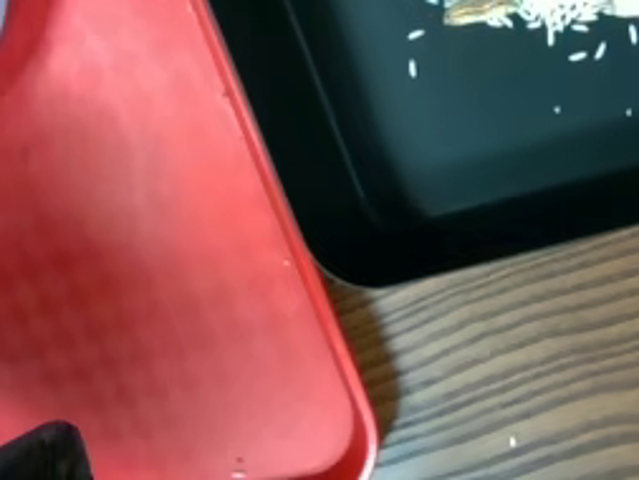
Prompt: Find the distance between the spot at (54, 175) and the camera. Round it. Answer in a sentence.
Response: The spot at (54, 175) is at a depth of 38 cm.

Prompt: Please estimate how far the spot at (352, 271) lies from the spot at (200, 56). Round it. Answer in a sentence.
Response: The 3D distance between the spot at (352, 271) and the spot at (200, 56) comes to 11 cm.

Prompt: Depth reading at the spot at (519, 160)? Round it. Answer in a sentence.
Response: The range from the camera to the spot at (519, 160) is 30 cm.

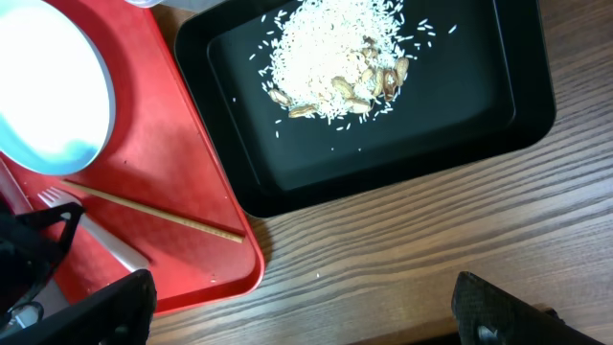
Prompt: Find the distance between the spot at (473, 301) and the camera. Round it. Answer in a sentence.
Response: The spot at (473, 301) is at a depth of 8 cm.

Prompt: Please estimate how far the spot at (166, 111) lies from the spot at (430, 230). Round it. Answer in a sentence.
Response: The 3D distance between the spot at (166, 111) and the spot at (430, 230) comes to 30 cm.

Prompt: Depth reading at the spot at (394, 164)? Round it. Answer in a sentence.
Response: The range from the camera to the spot at (394, 164) is 30 cm.

